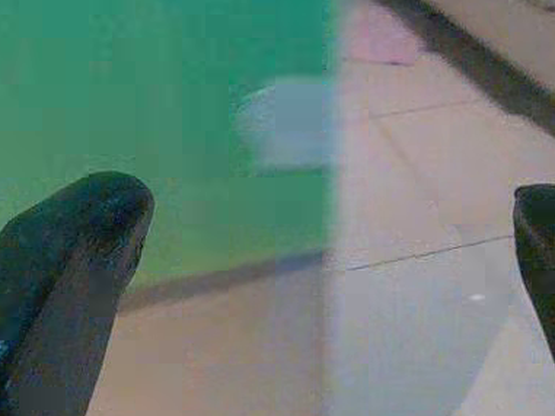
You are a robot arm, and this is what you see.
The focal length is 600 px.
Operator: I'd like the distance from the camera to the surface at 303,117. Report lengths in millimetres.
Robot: 218
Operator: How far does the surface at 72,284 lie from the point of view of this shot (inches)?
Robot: 2.9
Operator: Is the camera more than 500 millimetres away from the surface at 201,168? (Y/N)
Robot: N
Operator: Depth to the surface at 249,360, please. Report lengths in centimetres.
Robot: 32.4
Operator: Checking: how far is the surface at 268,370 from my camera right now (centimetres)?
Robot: 33.5
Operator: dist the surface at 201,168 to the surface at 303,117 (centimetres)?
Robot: 4.3
